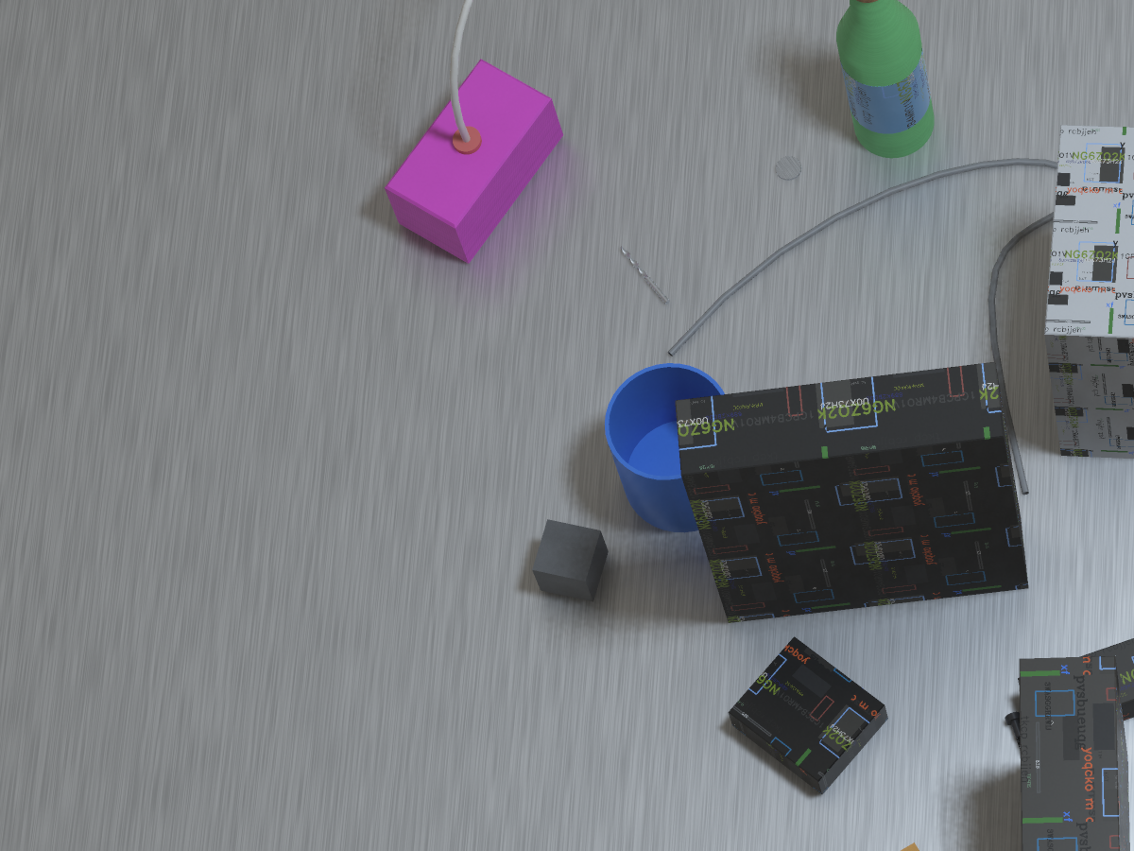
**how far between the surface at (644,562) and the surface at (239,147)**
about 0.47 m

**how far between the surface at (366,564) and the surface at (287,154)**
about 0.34 m

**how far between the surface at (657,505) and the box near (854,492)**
about 0.23 m

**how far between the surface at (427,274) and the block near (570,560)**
about 0.28 m

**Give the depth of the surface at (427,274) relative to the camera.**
about 3.65 m

